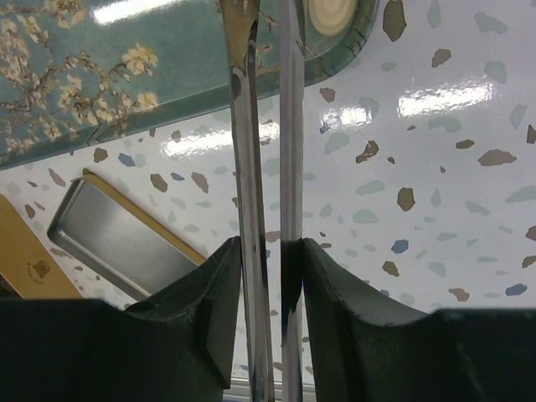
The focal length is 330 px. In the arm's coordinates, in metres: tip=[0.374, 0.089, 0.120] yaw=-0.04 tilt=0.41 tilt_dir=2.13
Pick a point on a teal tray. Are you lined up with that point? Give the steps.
Teal tray: at (95, 71)
Spot straight below the gripper: (271, 245)
Gap right in the image ≈ -0.154 m
Gap up in the image ≈ 0.054 m
Image right, in the arm's axes = (cos(yaw), sin(yaw)) = (cos(-0.04), sin(-0.04)) = (0.999, -0.040)
Image up, in the arm's axes = (-sin(yaw), cos(yaw)) = (0.040, 0.999)
Move = gap right · image right + gap up · image up = -0.154 · (0.999, -0.040) + 0.054 · (0.040, 0.999) = (-0.152, 0.060) m
Target = tip + move = (0.374, 0.089) + (-0.152, 0.060) = (0.222, 0.149) m
Distance to move = √((-0.152)² + 0.060²) = 0.163 m
Lined up (within 0.02 m)? 0.163 ≥ 0.02, so no
